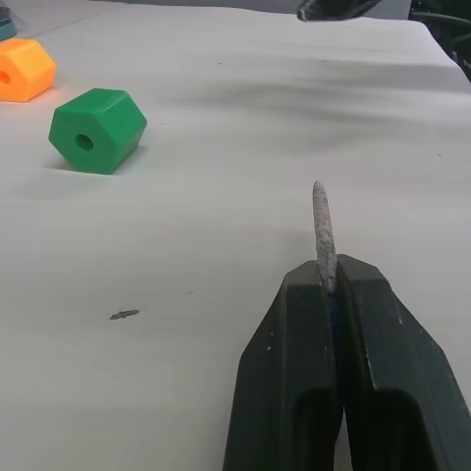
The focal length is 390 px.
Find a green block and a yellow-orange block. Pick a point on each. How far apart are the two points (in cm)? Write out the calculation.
Green block: pixel (97, 130), depth: about 15.9 cm
Yellow-orange block: pixel (16, 69), depth: about 21.8 cm
Gap in the image plane: about 9.3 cm
Depth gap = 21.8 - 15.9 = 5.9 cm
Distance = sqrt(gap in the image plane^2 + depth gap^2) = sqrt(9.3^2 + 5.9^2) = 11.0 cm
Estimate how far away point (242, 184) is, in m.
0.171
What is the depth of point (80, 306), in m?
0.114
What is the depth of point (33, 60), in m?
0.229
